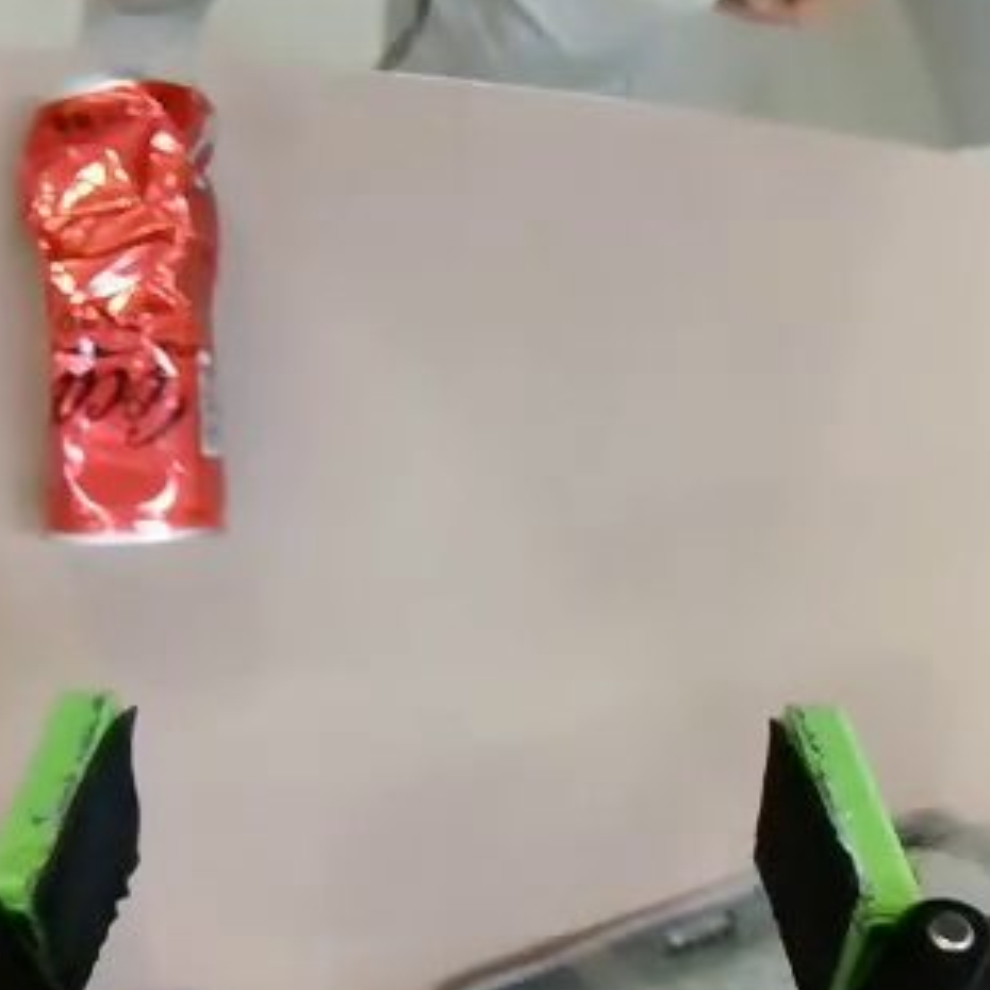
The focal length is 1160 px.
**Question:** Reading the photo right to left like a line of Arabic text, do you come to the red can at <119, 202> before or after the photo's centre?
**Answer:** after

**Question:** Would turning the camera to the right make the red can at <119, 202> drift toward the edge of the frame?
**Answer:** yes

